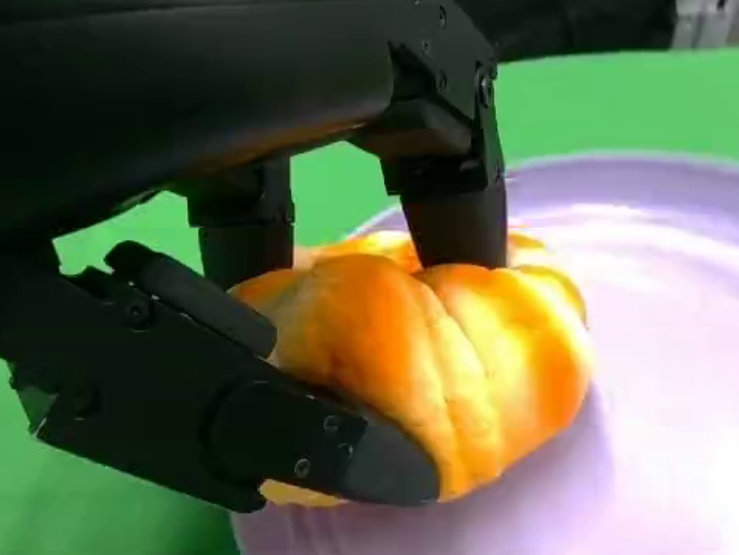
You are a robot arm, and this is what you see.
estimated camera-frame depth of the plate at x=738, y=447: 16 cm.
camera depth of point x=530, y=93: 40 cm.
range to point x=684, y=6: 73 cm.
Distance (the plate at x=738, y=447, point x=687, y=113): 27 cm.
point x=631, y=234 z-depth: 24 cm.
